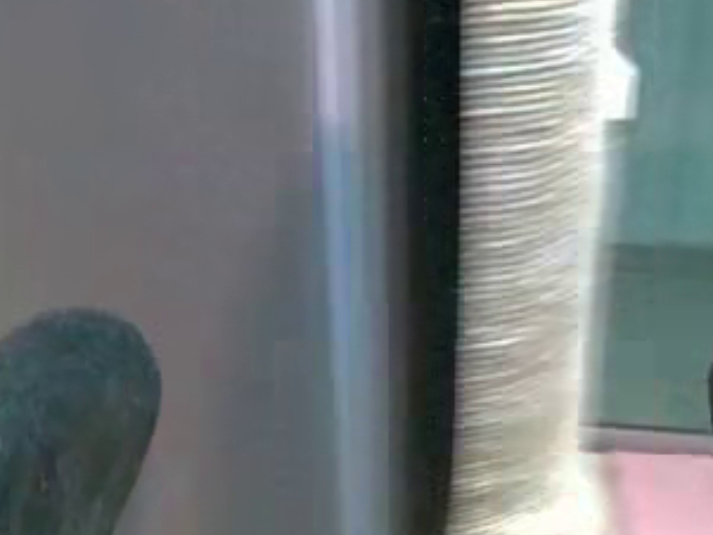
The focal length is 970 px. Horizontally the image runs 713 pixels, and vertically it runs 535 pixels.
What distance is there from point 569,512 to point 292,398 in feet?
0.216

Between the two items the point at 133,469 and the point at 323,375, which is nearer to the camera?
the point at 133,469

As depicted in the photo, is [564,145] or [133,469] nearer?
[133,469]

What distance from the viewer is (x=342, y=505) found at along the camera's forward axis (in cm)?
20.5

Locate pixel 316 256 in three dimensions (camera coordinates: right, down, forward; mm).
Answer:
(-8, -2, 180)

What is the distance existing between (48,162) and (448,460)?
98mm

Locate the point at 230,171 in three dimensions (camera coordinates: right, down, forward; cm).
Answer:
(-2.3, -1.7, 17.4)

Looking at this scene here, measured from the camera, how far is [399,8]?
0.518ft

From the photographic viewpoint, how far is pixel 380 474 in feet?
0.654

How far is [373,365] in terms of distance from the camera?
0.189 m

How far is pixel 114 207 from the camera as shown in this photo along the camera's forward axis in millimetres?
180

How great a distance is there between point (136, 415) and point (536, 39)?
0.332 ft

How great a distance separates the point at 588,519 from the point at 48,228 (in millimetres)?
132

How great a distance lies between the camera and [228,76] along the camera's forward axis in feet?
0.546

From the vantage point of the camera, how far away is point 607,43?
6.86 inches

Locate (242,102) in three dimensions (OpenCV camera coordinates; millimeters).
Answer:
(-20, -29, 168)

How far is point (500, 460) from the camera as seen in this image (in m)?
0.197

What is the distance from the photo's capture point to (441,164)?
0.170 metres

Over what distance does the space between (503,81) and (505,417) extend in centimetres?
7.0

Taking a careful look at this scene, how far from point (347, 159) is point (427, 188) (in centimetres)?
1.5
